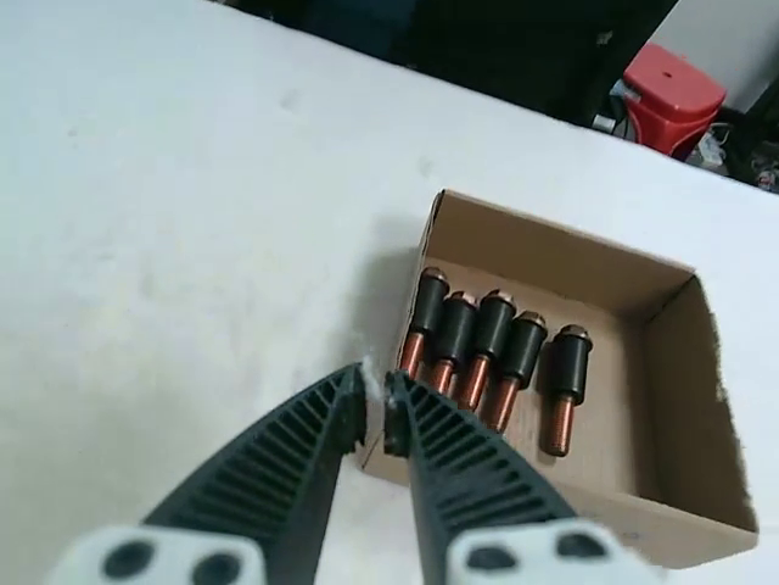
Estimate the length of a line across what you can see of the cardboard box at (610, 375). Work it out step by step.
Real size ≈ 17.7 cm
Edge pixels: (531, 217), (703, 560)
Size in pixels = √((703 - 531)² + (560 - 217)²) = 384 px
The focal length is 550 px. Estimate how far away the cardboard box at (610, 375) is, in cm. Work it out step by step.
Distance = focal length × real size / size in pixels = 550 × 17.7 / 384 = 25.4 cm
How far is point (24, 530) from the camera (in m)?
0.197
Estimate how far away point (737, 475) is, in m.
0.230
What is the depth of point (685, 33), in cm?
158.2
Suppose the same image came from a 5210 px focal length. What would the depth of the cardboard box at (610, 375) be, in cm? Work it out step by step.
Distance = focal length × real size / size in pixels = 5210 × 17.7 / 384 = 240.1 cm
